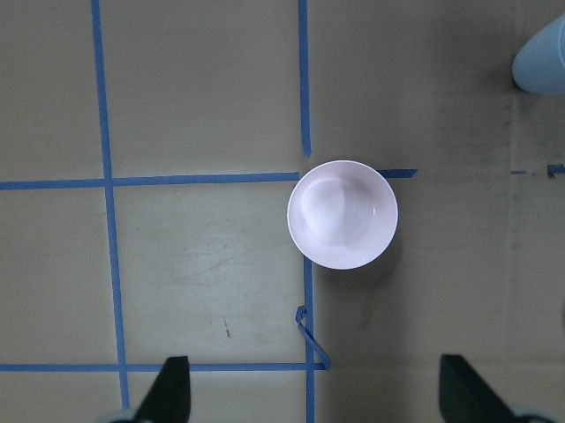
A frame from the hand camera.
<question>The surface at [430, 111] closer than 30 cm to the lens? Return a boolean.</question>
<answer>false</answer>
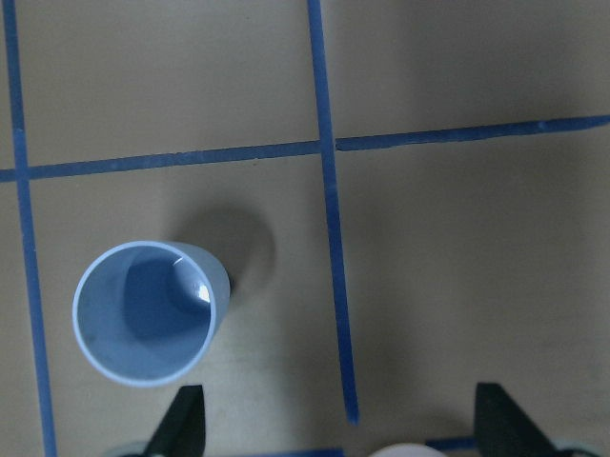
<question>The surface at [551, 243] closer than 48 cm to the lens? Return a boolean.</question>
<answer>true</answer>
